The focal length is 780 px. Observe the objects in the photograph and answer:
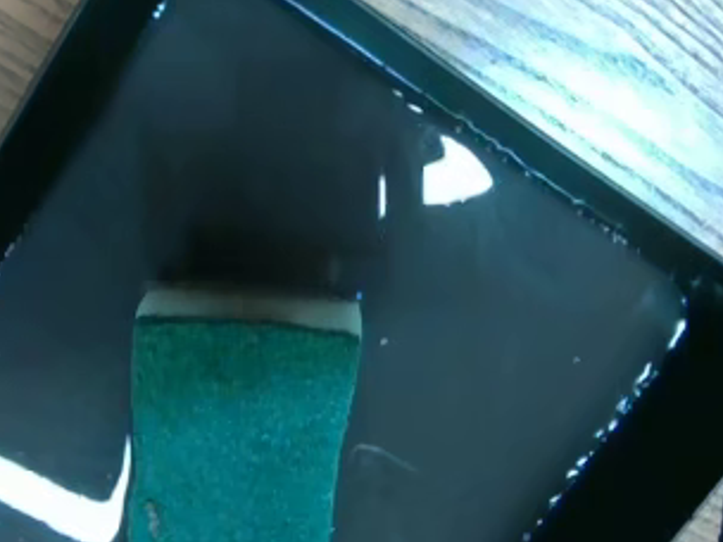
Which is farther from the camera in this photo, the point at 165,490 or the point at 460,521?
the point at 460,521

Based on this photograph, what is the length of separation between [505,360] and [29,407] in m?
0.136

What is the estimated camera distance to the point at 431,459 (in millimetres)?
233

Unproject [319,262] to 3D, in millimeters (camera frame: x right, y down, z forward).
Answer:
(-12, -3, 214)

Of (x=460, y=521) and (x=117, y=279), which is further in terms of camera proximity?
(x=460, y=521)

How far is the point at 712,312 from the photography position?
218 millimetres

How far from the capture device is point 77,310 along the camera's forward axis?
212 mm

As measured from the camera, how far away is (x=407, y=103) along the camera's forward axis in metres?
0.203

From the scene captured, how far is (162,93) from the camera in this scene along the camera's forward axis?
7.75 inches

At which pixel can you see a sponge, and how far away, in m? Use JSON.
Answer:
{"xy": [241, 452], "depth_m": 0.192}

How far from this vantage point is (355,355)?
0.628 ft

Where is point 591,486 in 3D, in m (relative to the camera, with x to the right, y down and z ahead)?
(0.068, 0.063, 0.234)

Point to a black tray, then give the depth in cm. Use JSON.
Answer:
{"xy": [541, 333], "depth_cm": 22.5}

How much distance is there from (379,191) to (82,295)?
8.6cm

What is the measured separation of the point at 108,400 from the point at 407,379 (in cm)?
8.5

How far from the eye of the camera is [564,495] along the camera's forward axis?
0.239 m

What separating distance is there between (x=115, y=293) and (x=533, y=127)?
12.2 cm

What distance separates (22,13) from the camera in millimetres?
192
